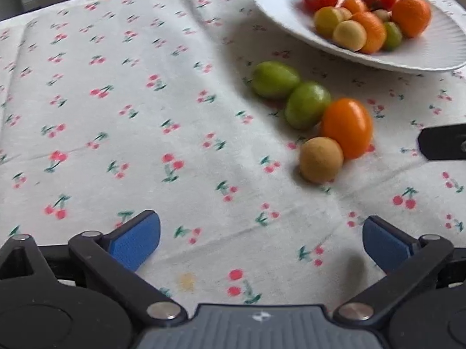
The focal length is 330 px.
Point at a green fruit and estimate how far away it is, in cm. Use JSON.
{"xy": [274, 79], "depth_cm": 21.8}
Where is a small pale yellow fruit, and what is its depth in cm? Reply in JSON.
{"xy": [320, 154], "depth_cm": 17.7}
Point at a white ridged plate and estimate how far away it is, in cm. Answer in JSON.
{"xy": [442, 47], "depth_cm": 26.3}
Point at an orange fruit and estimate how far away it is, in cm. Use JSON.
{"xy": [410, 12], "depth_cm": 26.4}
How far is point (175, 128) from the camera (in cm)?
20.1
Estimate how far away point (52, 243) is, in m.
0.14
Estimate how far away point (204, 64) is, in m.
0.24
